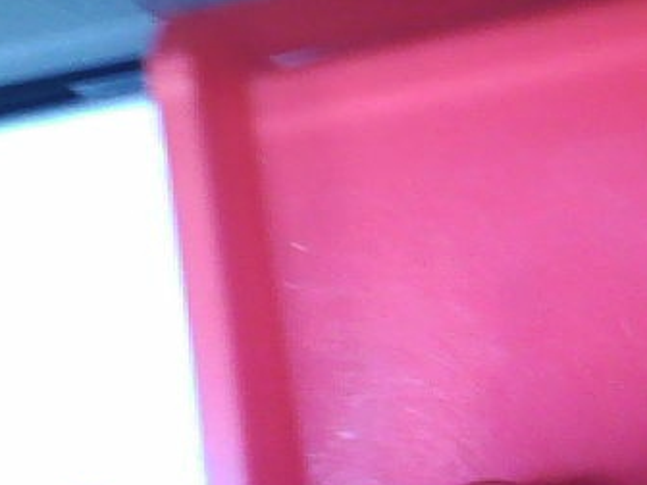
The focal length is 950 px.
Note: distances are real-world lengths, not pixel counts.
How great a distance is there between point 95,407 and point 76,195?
2.90 inches

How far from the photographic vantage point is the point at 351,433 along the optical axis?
293mm

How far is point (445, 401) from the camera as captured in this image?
29.2cm

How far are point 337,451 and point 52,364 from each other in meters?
0.10

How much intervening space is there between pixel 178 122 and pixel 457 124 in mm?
92

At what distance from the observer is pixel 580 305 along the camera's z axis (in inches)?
11.56

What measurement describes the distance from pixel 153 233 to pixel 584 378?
15.0 centimetres

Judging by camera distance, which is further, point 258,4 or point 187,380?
point 187,380

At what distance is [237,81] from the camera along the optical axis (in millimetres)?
307

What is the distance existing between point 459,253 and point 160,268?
0.10 meters

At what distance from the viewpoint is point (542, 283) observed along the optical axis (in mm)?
297

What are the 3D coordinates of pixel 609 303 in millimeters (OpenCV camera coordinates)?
(90, 19, 292)

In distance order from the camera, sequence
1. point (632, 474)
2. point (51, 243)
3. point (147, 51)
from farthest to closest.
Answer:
point (51, 243) > point (147, 51) > point (632, 474)

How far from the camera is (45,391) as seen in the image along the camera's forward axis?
31.7cm

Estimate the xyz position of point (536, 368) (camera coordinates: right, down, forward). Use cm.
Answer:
(6.6, 3.9, 29.0)

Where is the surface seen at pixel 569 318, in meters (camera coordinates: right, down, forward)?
(0.077, 0.024, 0.293)

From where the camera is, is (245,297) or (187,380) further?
(187,380)

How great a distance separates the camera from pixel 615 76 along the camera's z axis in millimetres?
311

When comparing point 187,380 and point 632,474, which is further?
point 187,380

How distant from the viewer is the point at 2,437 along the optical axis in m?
0.31

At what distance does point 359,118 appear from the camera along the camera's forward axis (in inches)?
12.66

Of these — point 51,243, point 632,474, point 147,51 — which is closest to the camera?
point 632,474

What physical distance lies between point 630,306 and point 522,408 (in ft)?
0.15
